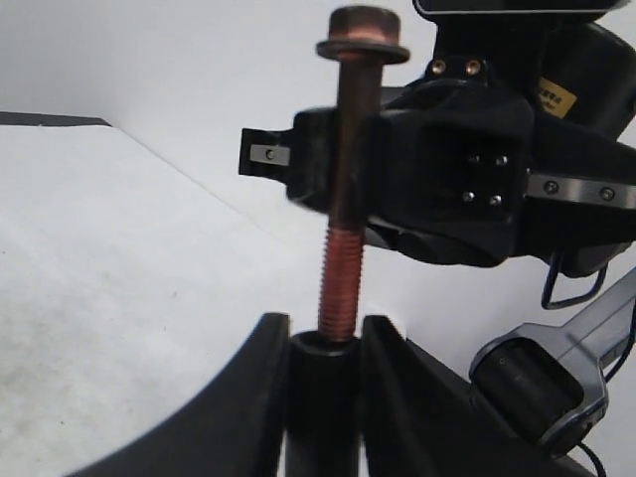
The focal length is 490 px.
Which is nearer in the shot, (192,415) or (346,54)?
(192,415)

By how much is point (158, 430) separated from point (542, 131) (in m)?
0.137

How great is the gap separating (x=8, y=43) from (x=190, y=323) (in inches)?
25.86

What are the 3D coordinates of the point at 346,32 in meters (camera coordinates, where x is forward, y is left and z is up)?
(0.099, -0.006, 0.037)

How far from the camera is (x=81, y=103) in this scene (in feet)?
2.692

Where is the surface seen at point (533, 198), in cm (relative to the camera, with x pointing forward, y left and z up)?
(15.6, -6.8, 0.6)

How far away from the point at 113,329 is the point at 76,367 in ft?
0.188

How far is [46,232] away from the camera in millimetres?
495

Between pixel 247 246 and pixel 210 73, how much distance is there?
267 mm

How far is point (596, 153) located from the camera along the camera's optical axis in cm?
15.3

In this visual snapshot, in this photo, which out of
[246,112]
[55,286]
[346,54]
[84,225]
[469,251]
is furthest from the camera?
[246,112]

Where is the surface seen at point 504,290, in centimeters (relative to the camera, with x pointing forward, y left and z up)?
(67.5, -25.4, -10.1)

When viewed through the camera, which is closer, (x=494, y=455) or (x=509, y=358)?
(x=494, y=455)

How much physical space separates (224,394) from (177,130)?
2.460 ft

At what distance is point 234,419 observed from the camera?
7.2cm

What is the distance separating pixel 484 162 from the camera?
0.148 m

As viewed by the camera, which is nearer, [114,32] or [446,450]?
[446,450]

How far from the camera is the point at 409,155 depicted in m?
0.110

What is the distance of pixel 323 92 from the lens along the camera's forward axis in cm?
68.8

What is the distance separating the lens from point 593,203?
148 mm

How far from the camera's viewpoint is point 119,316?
0.444m

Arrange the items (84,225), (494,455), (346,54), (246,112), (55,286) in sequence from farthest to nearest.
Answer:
(246,112), (84,225), (55,286), (346,54), (494,455)

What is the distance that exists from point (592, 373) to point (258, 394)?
45.3 cm
